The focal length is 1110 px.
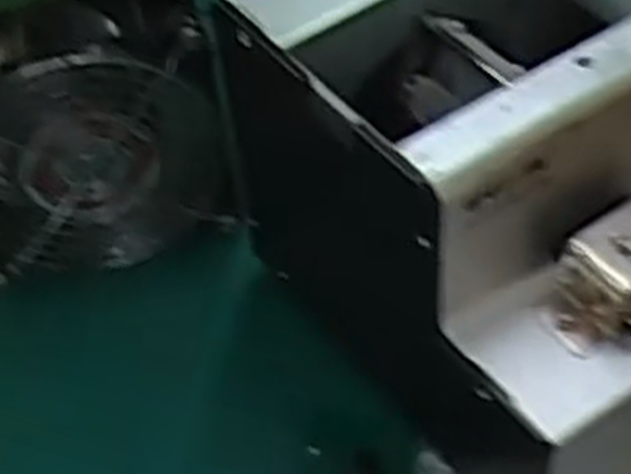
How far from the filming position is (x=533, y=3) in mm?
419

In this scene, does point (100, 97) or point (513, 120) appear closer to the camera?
point (513, 120)

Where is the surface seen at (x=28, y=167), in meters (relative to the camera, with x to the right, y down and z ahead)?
(-0.120, -0.029, 0.462)

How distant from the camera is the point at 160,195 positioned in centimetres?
49.0

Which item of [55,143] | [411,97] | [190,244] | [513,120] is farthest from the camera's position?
[190,244]

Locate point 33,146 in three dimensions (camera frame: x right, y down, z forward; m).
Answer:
(-0.116, -0.037, 0.456)

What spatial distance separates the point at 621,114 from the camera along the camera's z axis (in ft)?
1.160

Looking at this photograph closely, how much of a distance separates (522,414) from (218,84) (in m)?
0.181

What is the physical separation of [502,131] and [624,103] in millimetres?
45

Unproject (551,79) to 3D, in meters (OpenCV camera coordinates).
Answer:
(0.074, -0.049, 0.351)

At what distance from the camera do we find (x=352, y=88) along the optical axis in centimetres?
41.9

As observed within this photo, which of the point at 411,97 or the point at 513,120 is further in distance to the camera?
the point at 411,97

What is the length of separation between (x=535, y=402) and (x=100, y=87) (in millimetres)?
214

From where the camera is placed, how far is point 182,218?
0.498m

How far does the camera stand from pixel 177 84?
0.447 m

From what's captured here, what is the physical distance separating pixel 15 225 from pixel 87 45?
0.093 metres

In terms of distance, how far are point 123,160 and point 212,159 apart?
3.8 cm

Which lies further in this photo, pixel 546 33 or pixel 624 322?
pixel 546 33

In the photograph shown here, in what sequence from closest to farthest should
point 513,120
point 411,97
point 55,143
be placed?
point 513,120, point 411,97, point 55,143

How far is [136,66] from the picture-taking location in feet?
1.438

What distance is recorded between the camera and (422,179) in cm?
33.1

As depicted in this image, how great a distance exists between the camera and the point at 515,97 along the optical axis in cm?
34.5

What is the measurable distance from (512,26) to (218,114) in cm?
12.3
